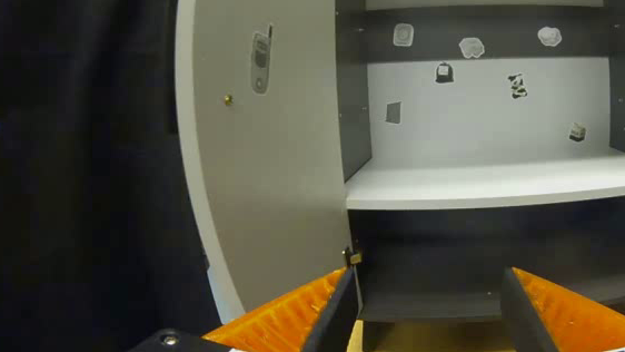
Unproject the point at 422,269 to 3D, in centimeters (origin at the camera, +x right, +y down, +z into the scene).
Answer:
(17.4, 18.4, 56.7)

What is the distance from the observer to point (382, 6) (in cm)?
60.7

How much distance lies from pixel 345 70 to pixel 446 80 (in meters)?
0.224

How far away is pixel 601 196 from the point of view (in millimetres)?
336

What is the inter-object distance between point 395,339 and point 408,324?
4.7 cm

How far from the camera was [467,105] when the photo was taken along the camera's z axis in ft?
2.002

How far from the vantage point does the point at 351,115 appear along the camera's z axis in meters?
0.563

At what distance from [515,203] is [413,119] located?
1.066 ft

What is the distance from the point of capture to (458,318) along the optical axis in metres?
0.428

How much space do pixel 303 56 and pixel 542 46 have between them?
1.647 ft

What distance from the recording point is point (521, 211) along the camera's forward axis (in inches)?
23.41

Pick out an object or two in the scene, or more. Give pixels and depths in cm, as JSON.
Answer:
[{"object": "cabinet", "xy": [497, 179], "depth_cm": 46.0}]

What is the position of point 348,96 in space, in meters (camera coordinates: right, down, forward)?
(0.054, -0.139, 0.536)

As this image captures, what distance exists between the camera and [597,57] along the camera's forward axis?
18.99 inches

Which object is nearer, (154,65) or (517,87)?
(517,87)

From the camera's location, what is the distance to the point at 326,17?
36.4 cm

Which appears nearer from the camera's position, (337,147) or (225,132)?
(225,132)

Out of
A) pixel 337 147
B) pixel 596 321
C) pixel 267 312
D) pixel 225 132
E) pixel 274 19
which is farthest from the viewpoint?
pixel 337 147
